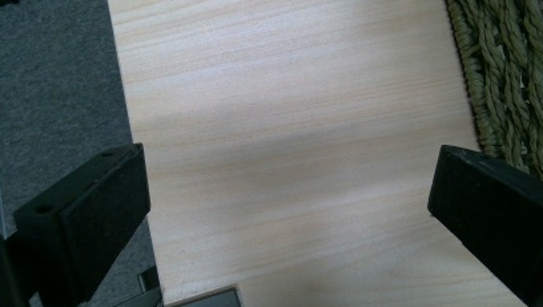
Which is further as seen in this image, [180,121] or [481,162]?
[180,121]

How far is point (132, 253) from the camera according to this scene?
764 mm

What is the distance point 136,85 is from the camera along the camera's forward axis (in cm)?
14.5

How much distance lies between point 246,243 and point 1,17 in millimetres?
1050

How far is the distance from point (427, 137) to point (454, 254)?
0.197ft

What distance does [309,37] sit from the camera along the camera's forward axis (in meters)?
0.148

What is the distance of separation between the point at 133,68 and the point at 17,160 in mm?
870

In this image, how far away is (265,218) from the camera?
0.144 meters

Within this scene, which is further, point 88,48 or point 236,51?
point 88,48

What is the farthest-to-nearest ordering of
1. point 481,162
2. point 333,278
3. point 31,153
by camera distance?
point 31,153, point 333,278, point 481,162

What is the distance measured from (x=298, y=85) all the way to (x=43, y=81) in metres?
0.906

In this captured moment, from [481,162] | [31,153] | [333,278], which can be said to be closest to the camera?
[481,162]

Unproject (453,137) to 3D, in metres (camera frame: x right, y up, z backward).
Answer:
(0.093, 0.008, -0.147)

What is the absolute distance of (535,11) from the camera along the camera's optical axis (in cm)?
10.9

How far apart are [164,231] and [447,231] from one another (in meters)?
0.141

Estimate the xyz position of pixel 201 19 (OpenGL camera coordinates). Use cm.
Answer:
(-3.6, 6.9, -14.8)

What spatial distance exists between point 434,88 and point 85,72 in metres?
0.882

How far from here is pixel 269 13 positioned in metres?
0.149

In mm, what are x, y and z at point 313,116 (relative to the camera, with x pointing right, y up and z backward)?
(21, 19, -146)

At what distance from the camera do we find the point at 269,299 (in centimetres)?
14.2

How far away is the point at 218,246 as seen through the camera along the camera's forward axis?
0.468 ft

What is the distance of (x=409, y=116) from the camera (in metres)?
0.147
